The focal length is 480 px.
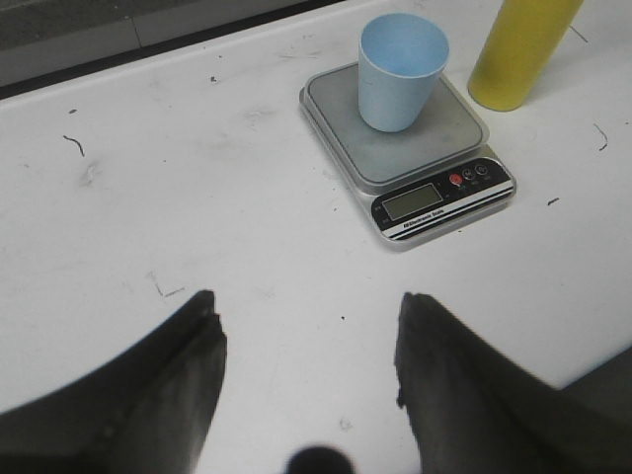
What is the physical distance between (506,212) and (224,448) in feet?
1.051

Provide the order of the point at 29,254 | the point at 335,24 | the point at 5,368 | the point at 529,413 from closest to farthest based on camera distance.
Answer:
the point at 529,413 → the point at 5,368 → the point at 29,254 → the point at 335,24

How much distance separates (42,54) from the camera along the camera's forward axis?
0.496 meters

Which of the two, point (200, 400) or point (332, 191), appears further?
point (332, 191)

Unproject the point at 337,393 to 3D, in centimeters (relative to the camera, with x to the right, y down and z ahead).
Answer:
(1.6, 13.7, 37.4)

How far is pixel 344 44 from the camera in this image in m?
0.573

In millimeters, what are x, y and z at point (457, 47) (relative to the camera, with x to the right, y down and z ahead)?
(168, -199, 581)

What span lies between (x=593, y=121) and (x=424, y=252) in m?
0.260

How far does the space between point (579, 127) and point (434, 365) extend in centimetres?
51.4

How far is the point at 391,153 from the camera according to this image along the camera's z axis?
17.59 inches

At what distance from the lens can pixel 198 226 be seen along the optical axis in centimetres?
44.1

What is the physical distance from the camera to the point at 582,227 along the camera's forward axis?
1.508 ft

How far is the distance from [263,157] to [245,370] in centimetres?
20.8

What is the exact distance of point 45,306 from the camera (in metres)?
0.397

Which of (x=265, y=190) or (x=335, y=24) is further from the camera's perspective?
(x=335, y=24)

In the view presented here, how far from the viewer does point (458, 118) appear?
47.4cm

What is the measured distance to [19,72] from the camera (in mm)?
502

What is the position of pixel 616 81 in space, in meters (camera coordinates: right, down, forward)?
(0.345, -0.154, 0.562)

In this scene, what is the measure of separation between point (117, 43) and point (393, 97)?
12.44 inches

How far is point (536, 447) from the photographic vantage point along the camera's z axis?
0.212 feet

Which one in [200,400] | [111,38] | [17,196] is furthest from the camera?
[111,38]

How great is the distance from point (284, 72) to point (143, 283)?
0.278m

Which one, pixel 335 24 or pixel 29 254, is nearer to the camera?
pixel 29 254
